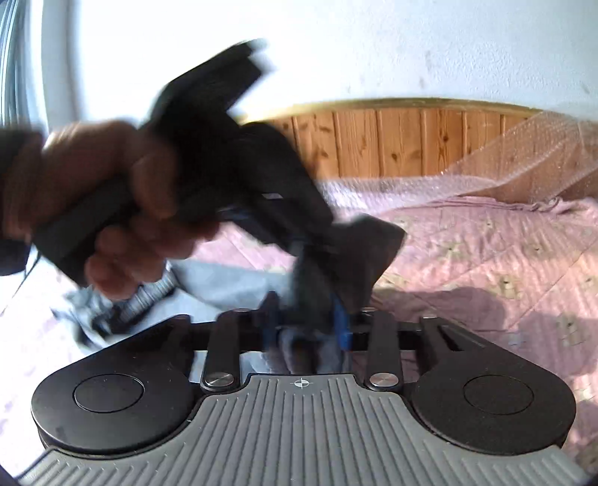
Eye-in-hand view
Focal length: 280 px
wooden headboard (x, y): (x=392, y=141)
grey garment pixel: (x=233, y=285)
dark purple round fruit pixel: not found
point (x=487, y=278) camera depth: 34.4 centimeters
point (x=347, y=183) depth from viewpoint: 57.3 centimeters
